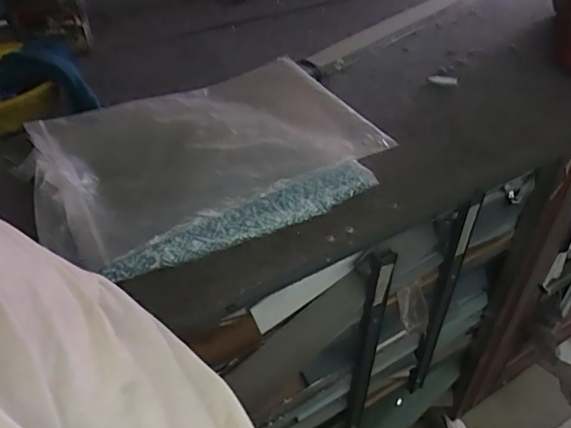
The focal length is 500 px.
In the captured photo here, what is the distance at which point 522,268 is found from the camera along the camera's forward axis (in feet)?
2.91

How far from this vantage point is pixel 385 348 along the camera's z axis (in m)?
0.85

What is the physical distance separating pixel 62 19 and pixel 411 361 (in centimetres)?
83.9

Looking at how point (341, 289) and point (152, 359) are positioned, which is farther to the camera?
point (341, 289)

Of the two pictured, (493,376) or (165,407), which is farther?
(493,376)

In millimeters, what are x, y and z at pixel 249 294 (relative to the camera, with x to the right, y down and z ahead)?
(-33, 75, 471)

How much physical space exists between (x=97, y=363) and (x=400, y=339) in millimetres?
695

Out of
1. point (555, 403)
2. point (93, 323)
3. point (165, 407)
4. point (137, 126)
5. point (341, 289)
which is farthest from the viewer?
point (555, 403)

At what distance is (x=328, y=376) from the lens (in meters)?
0.82

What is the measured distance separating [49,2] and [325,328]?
2.231ft

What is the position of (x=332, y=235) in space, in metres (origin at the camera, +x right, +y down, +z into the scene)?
(0.050, 0.022, 0.514)

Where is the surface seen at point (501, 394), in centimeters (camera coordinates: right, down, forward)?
(61.5, 51.3, 137.3)

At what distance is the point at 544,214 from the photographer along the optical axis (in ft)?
2.60

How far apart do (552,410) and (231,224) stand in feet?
4.22

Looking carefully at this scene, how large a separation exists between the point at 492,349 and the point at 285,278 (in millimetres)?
792

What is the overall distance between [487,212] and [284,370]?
39.2 centimetres

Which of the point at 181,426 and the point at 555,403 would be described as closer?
the point at 181,426

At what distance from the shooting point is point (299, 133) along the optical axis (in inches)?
22.66

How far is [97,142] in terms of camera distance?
0.58m

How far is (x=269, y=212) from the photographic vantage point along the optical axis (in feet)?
1.71

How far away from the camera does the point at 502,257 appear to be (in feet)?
2.91

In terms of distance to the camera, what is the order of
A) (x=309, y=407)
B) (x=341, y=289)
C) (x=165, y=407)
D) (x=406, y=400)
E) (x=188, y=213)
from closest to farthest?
(x=165, y=407), (x=188, y=213), (x=341, y=289), (x=309, y=407), (x=406, y=400)

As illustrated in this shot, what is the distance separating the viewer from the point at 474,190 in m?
0.56
